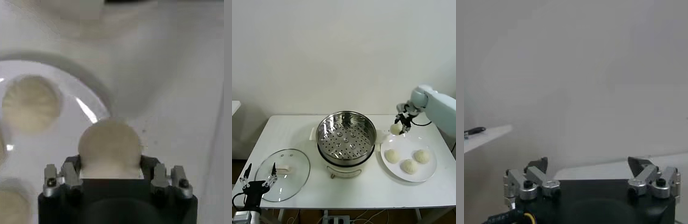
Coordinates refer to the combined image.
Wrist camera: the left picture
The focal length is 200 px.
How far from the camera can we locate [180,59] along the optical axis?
419 millimetres

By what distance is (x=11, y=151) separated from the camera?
1.091ft

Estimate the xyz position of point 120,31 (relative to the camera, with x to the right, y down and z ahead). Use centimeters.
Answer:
(1.5, -15.4, 38.2)

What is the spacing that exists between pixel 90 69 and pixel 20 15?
151mm

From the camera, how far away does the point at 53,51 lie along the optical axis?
13.76 inches

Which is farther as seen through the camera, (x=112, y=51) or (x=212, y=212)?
(x=212, y=212)

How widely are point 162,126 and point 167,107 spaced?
0.039 meters

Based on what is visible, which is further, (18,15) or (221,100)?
(221,100)

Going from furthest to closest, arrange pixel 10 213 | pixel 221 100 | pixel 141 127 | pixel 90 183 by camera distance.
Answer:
pixel 221 100, pixel 141 127, pixel 10 213, pixel 90 183

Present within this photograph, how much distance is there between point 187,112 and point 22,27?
0.360 m

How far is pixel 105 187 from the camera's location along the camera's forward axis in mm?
153

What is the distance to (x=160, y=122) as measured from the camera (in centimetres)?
41.3

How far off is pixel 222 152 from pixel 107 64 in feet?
1.067

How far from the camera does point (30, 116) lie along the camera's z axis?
1.104 feet

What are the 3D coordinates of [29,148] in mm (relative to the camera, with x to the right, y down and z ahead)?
(-145, 63, 341)

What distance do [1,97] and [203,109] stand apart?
398 mm

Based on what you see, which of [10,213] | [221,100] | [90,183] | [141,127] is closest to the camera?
[90,183]

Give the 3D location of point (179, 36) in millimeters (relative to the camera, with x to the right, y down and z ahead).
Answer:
(138, -156, 417)

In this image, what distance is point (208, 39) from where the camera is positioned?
0.435m

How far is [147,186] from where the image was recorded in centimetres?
15.9

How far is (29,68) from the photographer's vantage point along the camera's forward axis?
0.317 meters

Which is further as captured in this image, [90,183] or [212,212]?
[212,212]

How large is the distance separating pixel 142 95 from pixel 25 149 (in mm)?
239
